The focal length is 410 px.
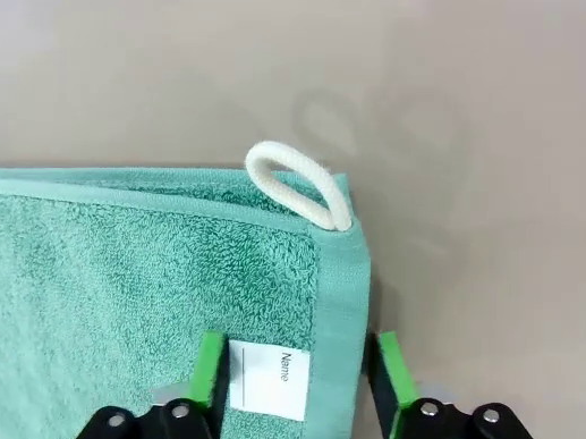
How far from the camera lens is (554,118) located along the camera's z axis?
0.125 metres

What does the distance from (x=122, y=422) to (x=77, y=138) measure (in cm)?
11.9

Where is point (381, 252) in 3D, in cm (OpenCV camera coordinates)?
(3.2, 1.2, 14.4)

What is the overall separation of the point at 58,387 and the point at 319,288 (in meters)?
0.145

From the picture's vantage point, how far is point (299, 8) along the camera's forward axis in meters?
0.134

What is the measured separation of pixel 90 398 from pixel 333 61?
0.177 metres

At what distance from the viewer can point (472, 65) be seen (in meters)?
0.127

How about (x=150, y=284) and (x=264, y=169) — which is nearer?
(x=264, y=169)

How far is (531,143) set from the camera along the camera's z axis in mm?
128

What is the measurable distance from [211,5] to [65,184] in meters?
0.092

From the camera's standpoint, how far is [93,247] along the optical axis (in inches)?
6.01

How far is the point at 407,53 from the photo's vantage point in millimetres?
131

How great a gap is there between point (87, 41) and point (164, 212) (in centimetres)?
8.5

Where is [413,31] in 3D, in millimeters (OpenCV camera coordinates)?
(42, -66, 129)

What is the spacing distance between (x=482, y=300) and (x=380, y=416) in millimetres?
59

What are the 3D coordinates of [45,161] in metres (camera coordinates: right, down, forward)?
(-0.111, -0.027, 0.162)

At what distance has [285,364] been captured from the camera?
135mm

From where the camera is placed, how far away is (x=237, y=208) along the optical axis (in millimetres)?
140

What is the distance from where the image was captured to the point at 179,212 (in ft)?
0.471

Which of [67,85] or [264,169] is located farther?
[67,85]
